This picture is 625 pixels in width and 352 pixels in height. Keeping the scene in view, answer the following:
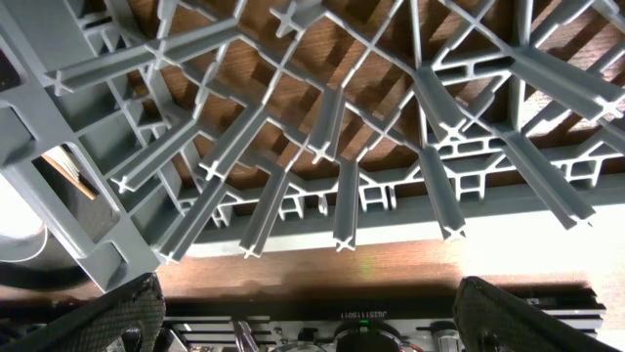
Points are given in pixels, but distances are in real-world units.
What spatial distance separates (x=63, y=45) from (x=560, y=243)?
37.4cm

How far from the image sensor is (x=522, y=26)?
16.6cm

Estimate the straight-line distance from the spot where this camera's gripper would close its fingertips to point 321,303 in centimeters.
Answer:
25.6

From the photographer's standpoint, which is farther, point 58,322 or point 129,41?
point 129,41

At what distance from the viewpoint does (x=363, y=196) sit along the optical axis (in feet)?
0.785

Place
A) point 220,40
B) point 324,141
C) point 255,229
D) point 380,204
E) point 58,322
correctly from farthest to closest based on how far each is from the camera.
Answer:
point 380,204 > point 255,229 > point 220,40 > point 324,141 > point 58,322

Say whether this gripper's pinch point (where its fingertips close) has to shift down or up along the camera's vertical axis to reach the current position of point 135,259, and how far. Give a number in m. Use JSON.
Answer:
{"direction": "down", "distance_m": 0.026}

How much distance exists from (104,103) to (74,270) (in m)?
0.267

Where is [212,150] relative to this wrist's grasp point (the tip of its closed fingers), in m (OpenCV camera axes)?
(-0.048, -0.047, 0.063)

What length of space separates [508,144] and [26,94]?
27.7cm

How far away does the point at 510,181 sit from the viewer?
22.7cm

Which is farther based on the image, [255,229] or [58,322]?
[255,229]

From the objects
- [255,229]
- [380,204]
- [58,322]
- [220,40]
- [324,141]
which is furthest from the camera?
[380,204]

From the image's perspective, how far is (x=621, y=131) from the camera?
0.582 feet

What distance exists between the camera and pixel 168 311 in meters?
0.377

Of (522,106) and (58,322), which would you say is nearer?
(58,322)

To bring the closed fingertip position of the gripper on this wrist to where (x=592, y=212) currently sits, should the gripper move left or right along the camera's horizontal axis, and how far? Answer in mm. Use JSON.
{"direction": "right", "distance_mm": 123}

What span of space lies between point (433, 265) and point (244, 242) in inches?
7.32

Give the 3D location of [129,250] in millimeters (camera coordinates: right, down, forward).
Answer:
(-127, 54, 222)

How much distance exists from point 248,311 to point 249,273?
0.166 ft

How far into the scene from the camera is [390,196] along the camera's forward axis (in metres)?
0.239

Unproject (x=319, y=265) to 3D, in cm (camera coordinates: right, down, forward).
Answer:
(1.0, 8.7, 30.5)

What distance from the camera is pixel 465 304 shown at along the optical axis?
0.091 meters

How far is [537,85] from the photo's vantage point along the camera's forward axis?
14.8cm

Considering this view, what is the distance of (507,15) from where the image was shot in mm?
172

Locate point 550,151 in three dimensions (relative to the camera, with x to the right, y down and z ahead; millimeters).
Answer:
(161, -16, 210)

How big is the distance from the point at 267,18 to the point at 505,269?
10.83 inches
